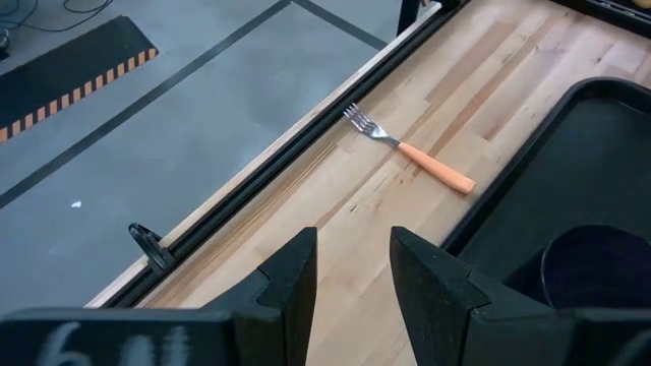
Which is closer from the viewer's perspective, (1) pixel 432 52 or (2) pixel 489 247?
(2) pixel 489 247

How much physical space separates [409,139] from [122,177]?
1.47 m

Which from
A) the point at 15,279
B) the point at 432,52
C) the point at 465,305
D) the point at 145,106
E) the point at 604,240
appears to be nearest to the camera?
the point at 465,305

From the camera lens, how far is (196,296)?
1.256 feet

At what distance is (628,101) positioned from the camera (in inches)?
18.28

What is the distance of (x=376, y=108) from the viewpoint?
1.615ft

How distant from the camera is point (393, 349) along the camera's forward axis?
34.5 cm

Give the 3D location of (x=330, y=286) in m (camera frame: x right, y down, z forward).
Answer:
(0.002, 0.115, 0.379)

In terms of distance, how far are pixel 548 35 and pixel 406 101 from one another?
283 mm

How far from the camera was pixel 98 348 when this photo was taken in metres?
0.04

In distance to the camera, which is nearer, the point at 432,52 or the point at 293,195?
the point at 293,195

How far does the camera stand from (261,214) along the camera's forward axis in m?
0.43

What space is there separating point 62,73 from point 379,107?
2.13 metres

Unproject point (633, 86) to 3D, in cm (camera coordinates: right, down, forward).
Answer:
(42.6, -13.9, 45.6)

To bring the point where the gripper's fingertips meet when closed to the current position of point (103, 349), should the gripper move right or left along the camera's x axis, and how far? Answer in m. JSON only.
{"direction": "left", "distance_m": 0.035}

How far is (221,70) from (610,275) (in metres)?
1.84

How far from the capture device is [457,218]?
406 millimetres

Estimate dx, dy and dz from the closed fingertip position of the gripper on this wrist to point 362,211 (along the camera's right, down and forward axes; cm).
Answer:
(3.4, 1.4, 30.9)

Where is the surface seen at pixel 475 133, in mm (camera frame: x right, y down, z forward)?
(208, -74, 462)

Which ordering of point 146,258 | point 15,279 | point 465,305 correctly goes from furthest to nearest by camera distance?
point 15,279 > point 146,258 > point 465,305

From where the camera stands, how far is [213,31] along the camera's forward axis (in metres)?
1.92

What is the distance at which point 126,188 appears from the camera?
4.806ft

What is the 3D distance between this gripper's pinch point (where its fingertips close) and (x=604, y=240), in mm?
226

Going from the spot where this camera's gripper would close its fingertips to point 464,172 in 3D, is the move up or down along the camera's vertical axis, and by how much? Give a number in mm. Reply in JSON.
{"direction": "up", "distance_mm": 37}

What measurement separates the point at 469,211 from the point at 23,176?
6.461ft

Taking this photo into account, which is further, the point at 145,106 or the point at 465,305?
the point at 145,106

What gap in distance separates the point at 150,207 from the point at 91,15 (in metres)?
1.52
